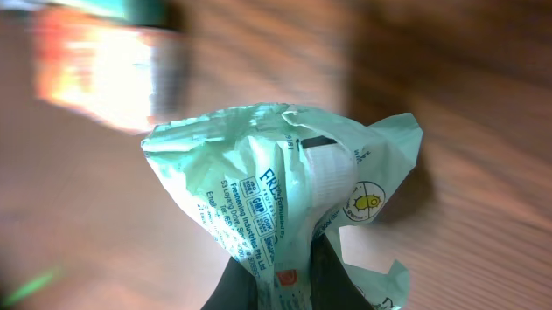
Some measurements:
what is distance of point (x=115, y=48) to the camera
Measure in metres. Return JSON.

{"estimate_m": 0.137}

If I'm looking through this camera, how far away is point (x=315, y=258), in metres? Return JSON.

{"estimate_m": 0.074}

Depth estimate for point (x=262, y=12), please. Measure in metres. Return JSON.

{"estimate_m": 0.138}

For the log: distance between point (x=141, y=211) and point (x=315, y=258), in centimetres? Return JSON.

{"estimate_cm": 17.9}

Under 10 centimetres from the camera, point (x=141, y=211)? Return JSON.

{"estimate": false}

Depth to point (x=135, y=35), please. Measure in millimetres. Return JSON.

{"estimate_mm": 133}

